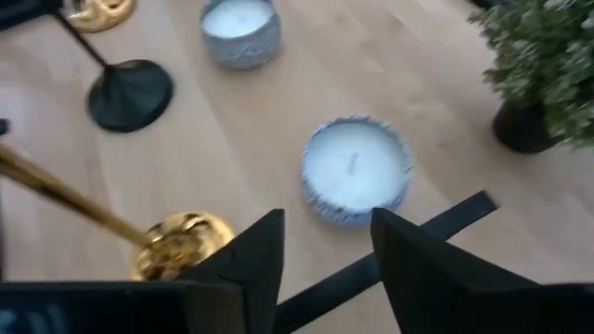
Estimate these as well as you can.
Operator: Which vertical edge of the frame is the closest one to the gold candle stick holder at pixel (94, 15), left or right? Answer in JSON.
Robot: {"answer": "left"}
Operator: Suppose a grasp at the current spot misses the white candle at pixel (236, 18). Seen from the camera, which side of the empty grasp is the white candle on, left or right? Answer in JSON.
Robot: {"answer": "left"}
